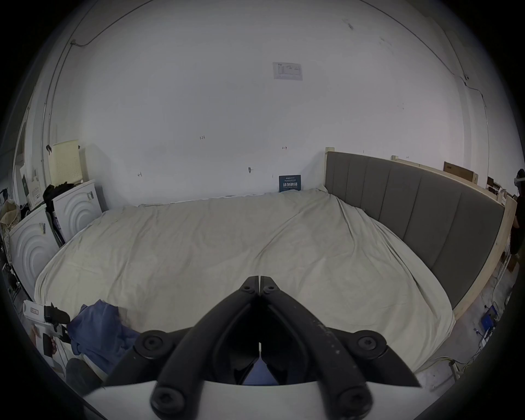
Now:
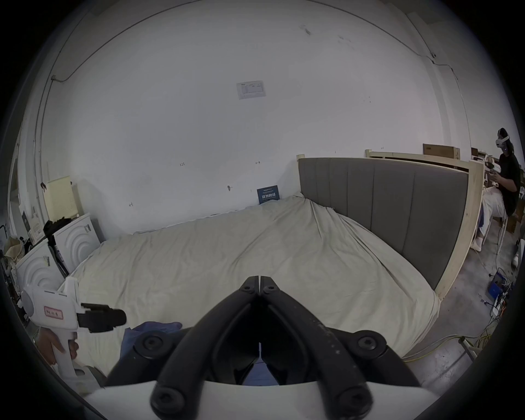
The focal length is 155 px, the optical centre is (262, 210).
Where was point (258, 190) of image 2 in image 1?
[280, 177]
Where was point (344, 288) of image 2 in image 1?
[380, 298]
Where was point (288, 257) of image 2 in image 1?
[320, 257]
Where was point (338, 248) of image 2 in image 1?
[371, 254]
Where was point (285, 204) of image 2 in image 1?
[309, 197]
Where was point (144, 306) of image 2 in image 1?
[145, 296]
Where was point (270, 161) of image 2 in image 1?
[297, 149]
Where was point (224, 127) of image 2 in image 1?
[253, 105]
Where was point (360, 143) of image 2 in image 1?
[387, 147]
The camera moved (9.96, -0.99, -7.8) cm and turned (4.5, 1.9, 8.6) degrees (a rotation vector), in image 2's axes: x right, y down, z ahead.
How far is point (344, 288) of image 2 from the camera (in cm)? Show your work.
Match in image 1: (380, 298)
Lens distortion: too large to triangulate
Estimated depth ~ 35.3 cm
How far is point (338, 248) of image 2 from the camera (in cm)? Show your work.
Match in image 1: (371, 254)
Lens distortion: too large to triangulate
Estimated depth ~ 50.5 cm
